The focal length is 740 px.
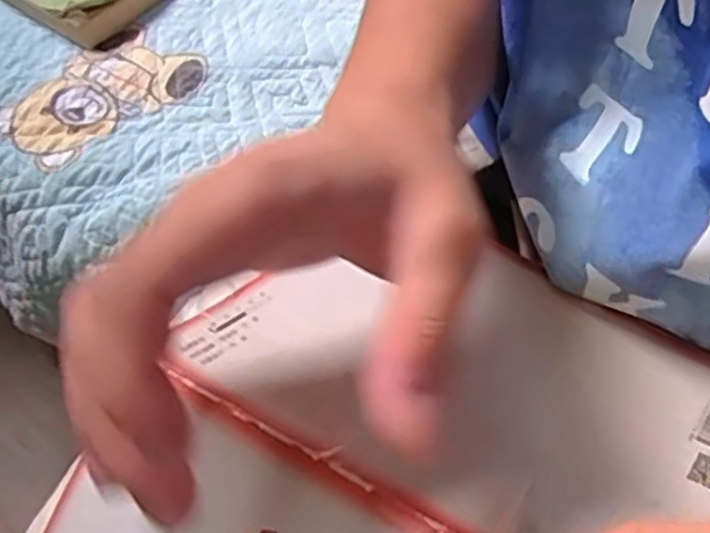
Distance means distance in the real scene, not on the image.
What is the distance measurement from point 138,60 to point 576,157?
41.0cm

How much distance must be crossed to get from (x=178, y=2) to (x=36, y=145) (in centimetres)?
17.7

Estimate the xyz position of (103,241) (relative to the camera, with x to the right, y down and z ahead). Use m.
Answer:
(-0.170, -0.019, 0.509)

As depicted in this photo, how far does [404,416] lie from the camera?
0.174 meters

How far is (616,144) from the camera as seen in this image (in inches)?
10.90

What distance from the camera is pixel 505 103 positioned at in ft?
1.043

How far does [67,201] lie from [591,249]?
0.382 metres

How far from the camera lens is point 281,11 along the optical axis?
0.608 meters

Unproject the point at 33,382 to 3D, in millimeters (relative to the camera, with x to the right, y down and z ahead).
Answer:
(-385, 134, 921)

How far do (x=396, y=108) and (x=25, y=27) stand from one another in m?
0.499

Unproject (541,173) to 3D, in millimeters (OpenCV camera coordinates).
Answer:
(79, -40, 307)

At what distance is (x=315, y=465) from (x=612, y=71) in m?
0.175

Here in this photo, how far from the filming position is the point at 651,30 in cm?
24.4

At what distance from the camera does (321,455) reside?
0.750 ft

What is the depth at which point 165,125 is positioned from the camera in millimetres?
551

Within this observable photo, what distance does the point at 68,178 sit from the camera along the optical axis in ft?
1.739

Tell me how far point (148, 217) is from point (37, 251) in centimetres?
9.3

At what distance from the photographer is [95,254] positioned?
510 millimetres
